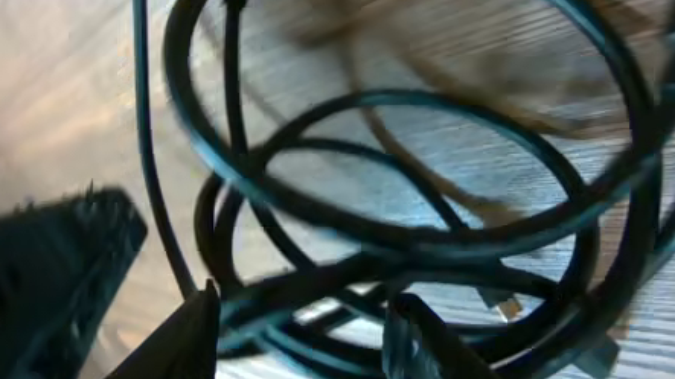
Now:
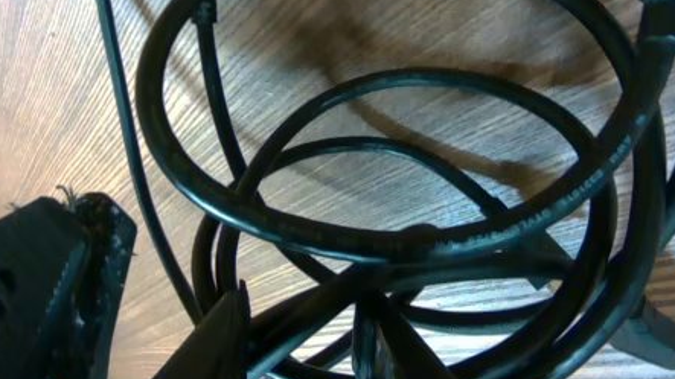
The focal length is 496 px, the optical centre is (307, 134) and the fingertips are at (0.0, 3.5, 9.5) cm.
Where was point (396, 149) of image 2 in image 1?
[388, 163]
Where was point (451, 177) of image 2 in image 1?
[432, 198]
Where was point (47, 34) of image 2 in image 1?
out of view
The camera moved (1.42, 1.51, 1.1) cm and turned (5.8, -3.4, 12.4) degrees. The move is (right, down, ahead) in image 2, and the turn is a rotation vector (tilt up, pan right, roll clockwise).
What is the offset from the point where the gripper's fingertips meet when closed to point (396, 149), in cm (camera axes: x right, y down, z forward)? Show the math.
Match in image 1: (388, 163)
Lens distortion: small
With the camera's turn undone = (388, 163) rotated by (-5.8, 3.4, -12.4) degrees = (429, 192)
Parallax in y = 192 − 149 = 43 px
Pixels from centre = 192 − 134 = 58 px
Depth = (focal length × move down − pixels from centre × move ahead) ÷ parallax = (496 × 1.51 − 58 × 1.1) ÷ 43 = (748.96 − 63.8) ÷ 43 = 685.16 ÷ 43 = 15.9 cm
Right of the camera = (x − centre x) × depth ÷ focal length = (396 − 307) × 15.9 ÷ 496 = 2.9 cm
Down from the camera = (y − centre y) × depth ÷ focal length = (149 − 134) × 15.9 ÷ 496 = 0.5 cm
From the fingertips = (right, down, depth) − fingertips = (2.9, 0.5, 15.9) − (0.0, 3.5, 9.5) = (2.9, -3.0, 6.4) cm
If I closed now, would that point be between the fingertips? no
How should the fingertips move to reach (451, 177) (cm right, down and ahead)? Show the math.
Match in image 1: (432, 198)
Lens distortion: small
With the camera's turn undone = (432, 198) rotated by (-5.8, 3.4, -12.4) degrees = (483, 218)
Parallax in y = 218 − 177 = 41 px
Pixels from centre = 218 − 134 = 84 px
Depth = (focal length × move down − pixels from centre × move ahead) ÷ parallax = (496 × 1.51 − 84 × 1.1) ÷ 41 = (748.96 − 92.4) ÷ 41 = 656.56 ÷ 41 = 16.0 cm
Right of the camera = (x − centre x) × depth ÷ focal length = (451 − 307) × 16.0 ÷ 496 = 4.6 cm
Down from the camera = (y − centre y) × depth ÷ focal length = (177 − 134) × 16.0 ÷ 496 = 1.4 cm
From the fingertips = (right, down, depth) − fingertips = (4.6, 1.4, 16.0) − (0.0, 3.5, 9.5) = (4.6, -2.1, 6.5) cm
If I closed now, would that point be between the fingertips? no
